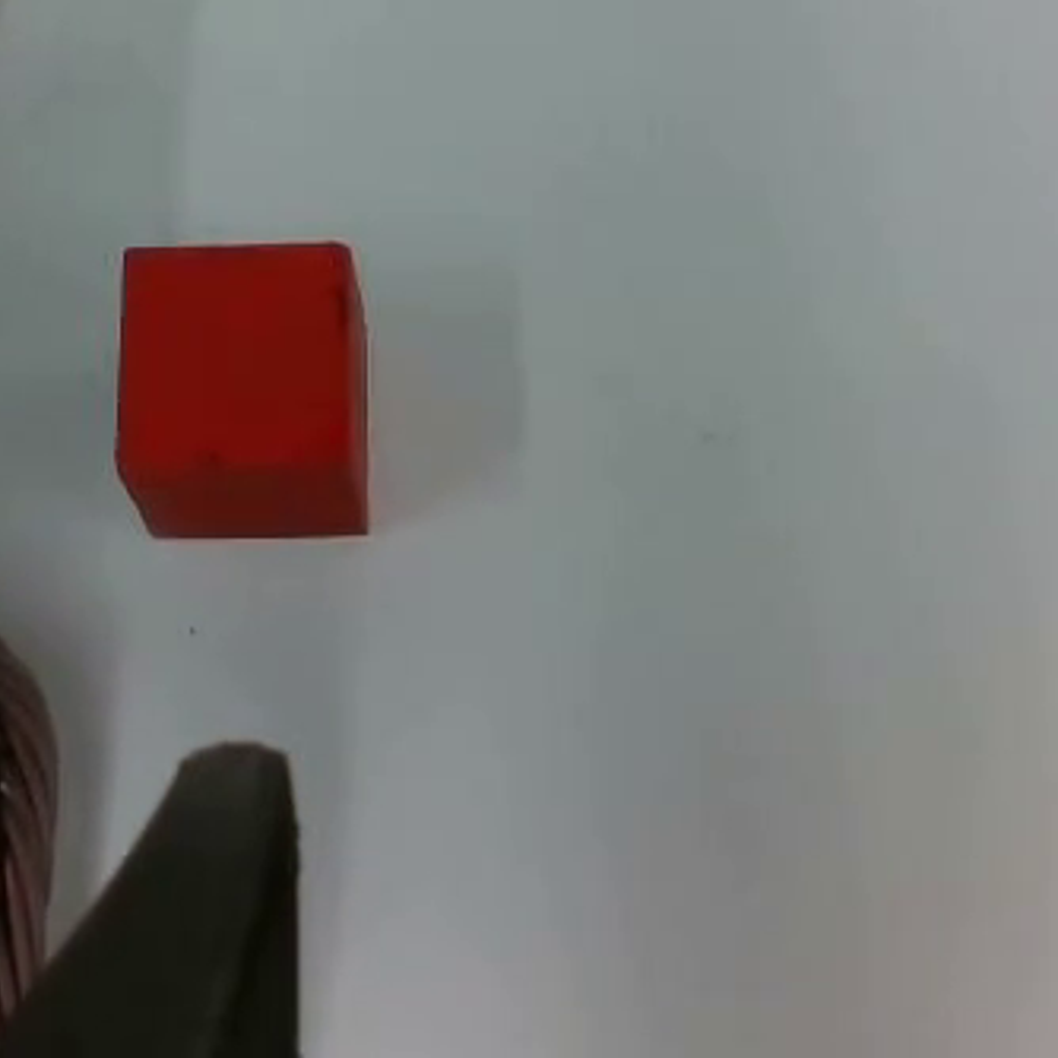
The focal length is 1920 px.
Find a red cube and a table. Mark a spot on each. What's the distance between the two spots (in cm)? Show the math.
Red cube: pixel (245, 388), depth ≈ 39.0 cm
Table: pixel (885, 172), depth ≈ 45.7 cm
Offset in the image plane ≈ 15.5 cm
Depth offset = 45.7 - 39.0 = 6.7 cm
Total distance = √(offset in the image plane² + depth offset²) = √(15.5² + 6.7²) = 16.9 cm
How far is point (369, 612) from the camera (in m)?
0.421
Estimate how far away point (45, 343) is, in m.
0.451
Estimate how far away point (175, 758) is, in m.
0.411
